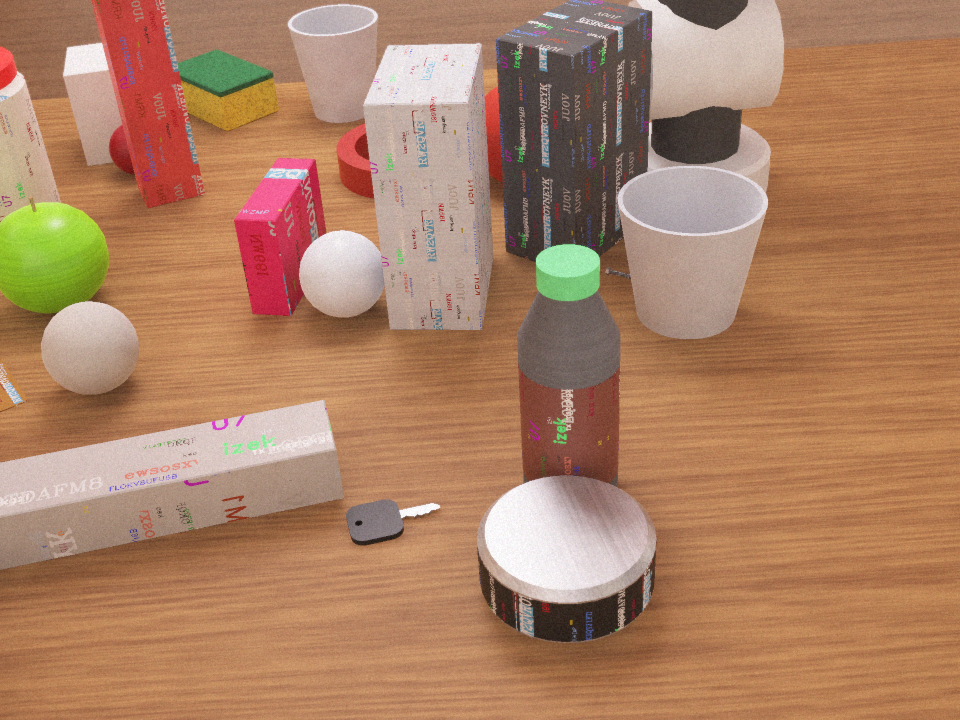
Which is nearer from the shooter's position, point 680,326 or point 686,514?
point 686,514

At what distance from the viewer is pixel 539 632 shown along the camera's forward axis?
536mm

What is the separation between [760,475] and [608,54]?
28.9 cm

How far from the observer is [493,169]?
888mm

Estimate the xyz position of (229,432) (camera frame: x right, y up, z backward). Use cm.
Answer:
(-13.4, -3.9, -62.6)

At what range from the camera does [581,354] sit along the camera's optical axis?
0.55m

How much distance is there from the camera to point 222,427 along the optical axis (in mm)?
630

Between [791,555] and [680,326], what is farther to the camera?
[680,326]

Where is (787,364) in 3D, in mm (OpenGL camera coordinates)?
(186, -3, -708)

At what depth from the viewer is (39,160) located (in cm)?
85.8

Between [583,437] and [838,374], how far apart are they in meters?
0.20

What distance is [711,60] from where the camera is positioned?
31.46 inches

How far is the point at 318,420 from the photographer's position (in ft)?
2.07

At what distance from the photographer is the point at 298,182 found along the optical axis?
780mm

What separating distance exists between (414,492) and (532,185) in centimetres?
25.4

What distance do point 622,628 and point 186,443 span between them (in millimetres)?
249

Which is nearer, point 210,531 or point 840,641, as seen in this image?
point 840,641

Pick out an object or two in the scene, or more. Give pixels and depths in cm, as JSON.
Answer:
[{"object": "ball", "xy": [90, 348], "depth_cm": 68.5}, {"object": "cup", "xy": [690, 265], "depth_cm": 69.2}]
